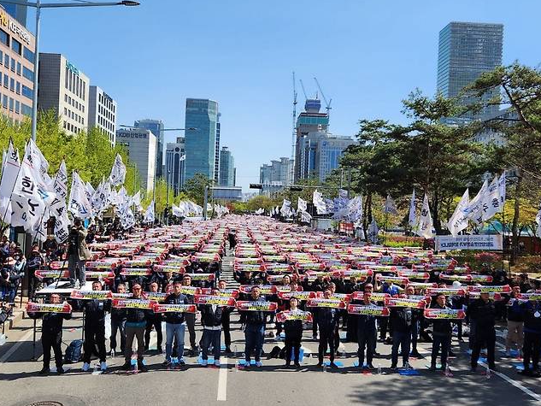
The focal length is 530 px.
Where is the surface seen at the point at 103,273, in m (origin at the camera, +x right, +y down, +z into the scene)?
(-5.10, 2.17, 16.24)

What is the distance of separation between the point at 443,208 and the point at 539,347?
1906 inches

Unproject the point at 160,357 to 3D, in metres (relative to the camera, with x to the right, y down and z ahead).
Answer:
(-2.48, 3.48, 11.92)

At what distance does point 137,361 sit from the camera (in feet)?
36.2

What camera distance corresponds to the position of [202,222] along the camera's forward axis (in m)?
70.2

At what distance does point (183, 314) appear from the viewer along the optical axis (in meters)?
11.5

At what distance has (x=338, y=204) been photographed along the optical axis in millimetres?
46818

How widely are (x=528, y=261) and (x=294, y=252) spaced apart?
600 inches

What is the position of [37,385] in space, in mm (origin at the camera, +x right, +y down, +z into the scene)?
(-4329, 3377, 9843)

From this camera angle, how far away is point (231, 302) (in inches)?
471

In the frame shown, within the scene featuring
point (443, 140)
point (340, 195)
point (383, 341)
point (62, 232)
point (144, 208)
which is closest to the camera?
point (383, 341)

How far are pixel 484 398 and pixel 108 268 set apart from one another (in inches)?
512

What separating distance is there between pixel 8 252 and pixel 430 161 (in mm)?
27189

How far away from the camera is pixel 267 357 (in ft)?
40.2

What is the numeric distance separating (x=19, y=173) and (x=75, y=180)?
7082 millimetres

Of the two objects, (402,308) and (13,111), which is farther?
(13,111)

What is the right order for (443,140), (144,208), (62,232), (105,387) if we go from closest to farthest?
(105,387) < (62,232) < (443,140) < (144,208)

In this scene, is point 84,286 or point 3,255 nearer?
point 84,286

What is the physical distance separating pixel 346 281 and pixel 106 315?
7194 millimetres

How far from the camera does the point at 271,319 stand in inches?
626

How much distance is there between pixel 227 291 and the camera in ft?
40.4

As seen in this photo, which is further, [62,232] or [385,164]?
[385,164]

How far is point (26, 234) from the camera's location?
70.2 feet
